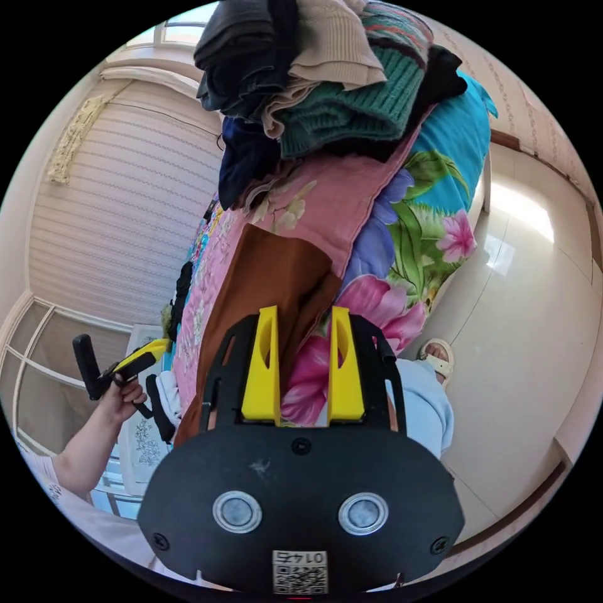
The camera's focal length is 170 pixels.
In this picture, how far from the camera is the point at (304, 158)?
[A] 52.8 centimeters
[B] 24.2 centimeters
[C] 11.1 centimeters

B

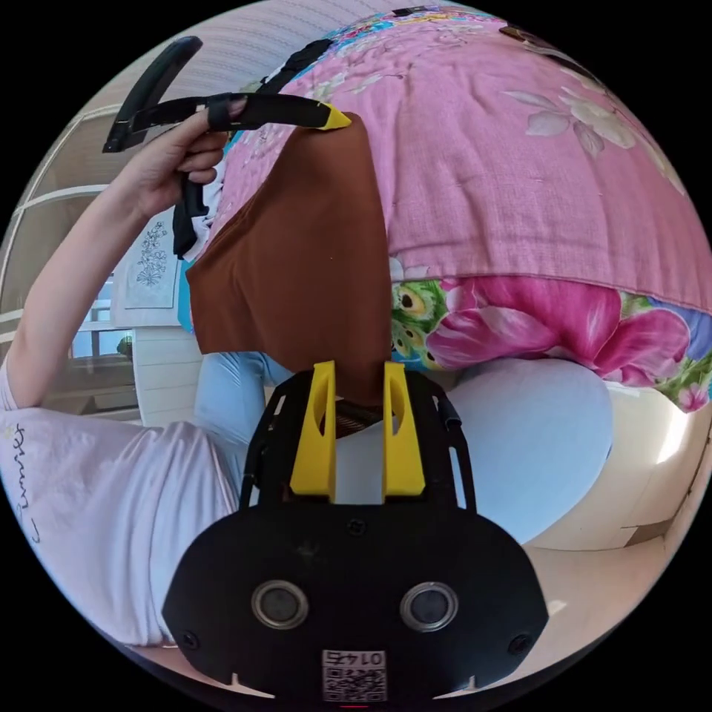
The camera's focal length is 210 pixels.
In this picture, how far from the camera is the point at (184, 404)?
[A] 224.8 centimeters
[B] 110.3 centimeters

B

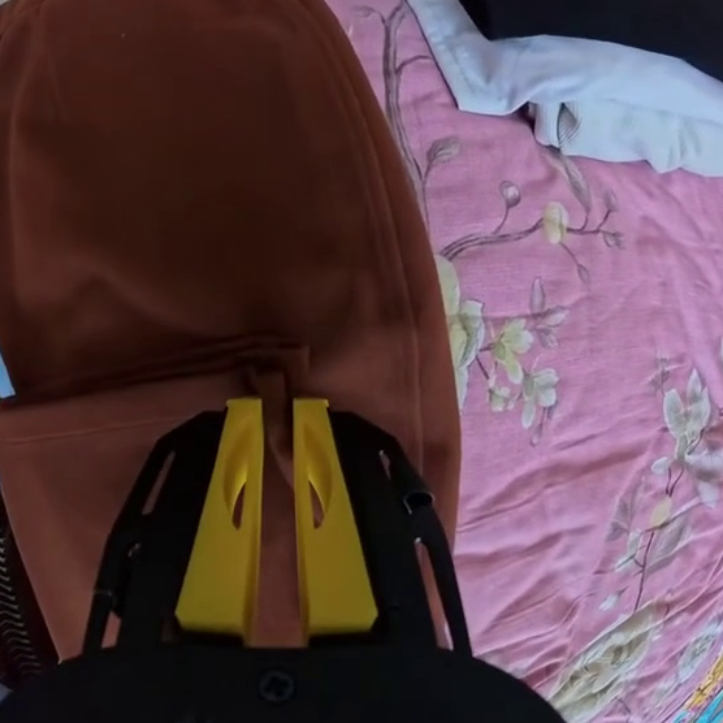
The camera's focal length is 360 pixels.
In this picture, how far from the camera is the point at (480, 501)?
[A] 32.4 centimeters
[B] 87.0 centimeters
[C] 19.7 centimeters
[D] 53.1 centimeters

C

